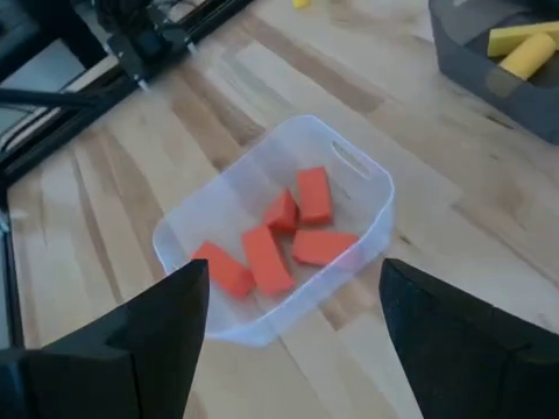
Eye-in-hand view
**Question:** Could you tell me the side and height adjustment to line the gripper up with the yellow block seen at column 506, row 36? [cm] A rough figure will do. Format: JSON Positive means right and up.
**Answer:** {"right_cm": 24, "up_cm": 9}

**Question:** The gripper tips — how far from the small red block seen at column 231, row 275? [cm] A rough figure will do. Format: JSON
**Answer:** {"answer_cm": 26}

**Question:** What forward distance along the gripper's axis separates the fingertips from the yellow block seen at column 506, row 36? [cm] A rough figure will do. Format: JSON
**Answer:** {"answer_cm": 33}

